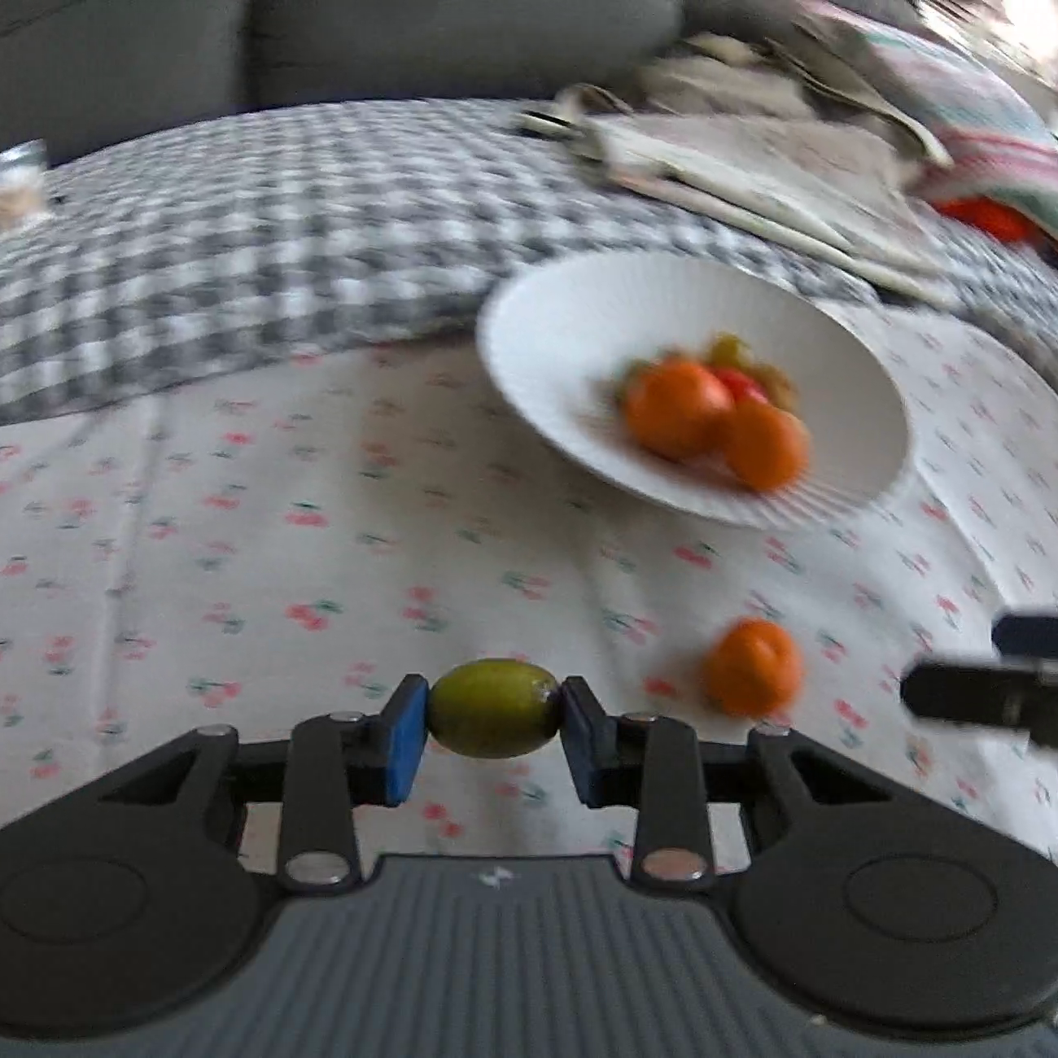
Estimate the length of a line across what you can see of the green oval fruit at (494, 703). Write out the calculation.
Physical span: about 2.4 cm
Edges: (494, 659), (494, 758)
Apparent span = 758 - 659 = 99 px
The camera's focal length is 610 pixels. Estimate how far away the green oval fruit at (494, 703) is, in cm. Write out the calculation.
Distance = focal length * physical span / apparent span = 610 * 2.4 / 99 = 14.8 cm
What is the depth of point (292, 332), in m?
0.30
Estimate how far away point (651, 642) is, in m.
0.21
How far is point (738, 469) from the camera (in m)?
0.22
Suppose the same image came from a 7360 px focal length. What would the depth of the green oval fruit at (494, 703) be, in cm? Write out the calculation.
Distance = focal length * physical span / apparent span = 7360 * 2.4 / 99 = 178.4 cm
